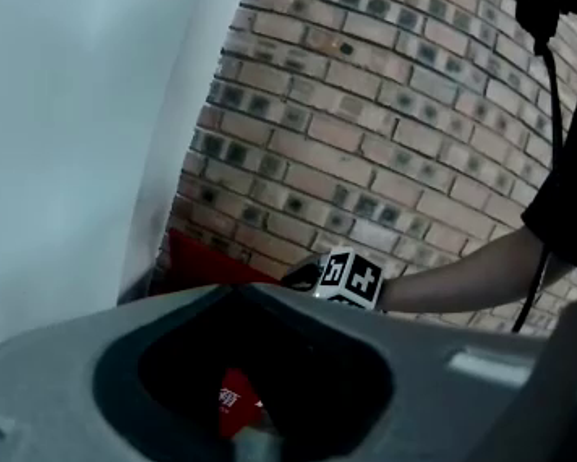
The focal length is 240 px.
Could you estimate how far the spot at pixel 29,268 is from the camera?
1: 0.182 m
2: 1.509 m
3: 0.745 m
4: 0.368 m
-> 4
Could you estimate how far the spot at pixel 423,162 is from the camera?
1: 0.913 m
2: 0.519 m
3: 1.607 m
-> 2
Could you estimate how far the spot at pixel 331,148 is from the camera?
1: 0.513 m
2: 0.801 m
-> 1
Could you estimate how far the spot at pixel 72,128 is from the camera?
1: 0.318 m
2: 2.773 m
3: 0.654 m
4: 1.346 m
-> 1
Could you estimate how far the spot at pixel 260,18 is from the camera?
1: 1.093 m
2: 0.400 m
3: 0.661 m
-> 2
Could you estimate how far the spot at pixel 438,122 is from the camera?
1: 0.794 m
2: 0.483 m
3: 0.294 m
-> 2
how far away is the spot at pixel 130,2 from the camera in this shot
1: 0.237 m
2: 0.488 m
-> 1
